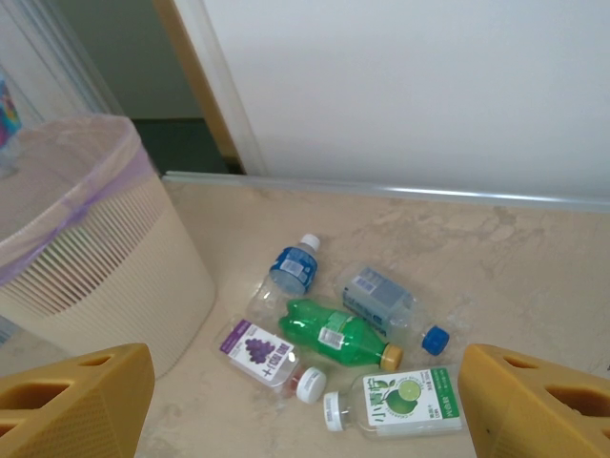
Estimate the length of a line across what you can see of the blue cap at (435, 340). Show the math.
Actual span ≈ 3.1 cm
Edge pixels: (429, 351), (442, 329)
Span in pixels = sqrt((442 - 429)^2 + (351 - 329)^2) = 26 px
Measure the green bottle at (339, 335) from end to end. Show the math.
Actual span ≈ 15.2 cm
Edge pixels: (288, 313), (399, 361)
Span in pixels = sqrt((399 - 288)^2 + (361 - 313)^2) = 121 px
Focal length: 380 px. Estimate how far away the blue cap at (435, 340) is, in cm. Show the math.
Depth = focal length * actual span / span in pixels = 380 * 3.1 / 26 = 45.3 cm
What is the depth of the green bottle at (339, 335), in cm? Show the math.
Depth = focal length * actual span / span in pixels = 380 * 15.2 / 121 = 47.7 cm
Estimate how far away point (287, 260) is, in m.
0.555
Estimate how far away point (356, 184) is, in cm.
74.2
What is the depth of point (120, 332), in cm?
45.5
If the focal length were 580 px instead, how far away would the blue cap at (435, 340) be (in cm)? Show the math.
Depth = focal length * actual span / span in pixels = 580 * 3.1 / 26 = 69.2 cm
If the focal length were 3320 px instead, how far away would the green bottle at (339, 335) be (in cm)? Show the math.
Depth = focal length * actual span / span in pixels = 3320 * 15.2 / 121 = 417.1 cm
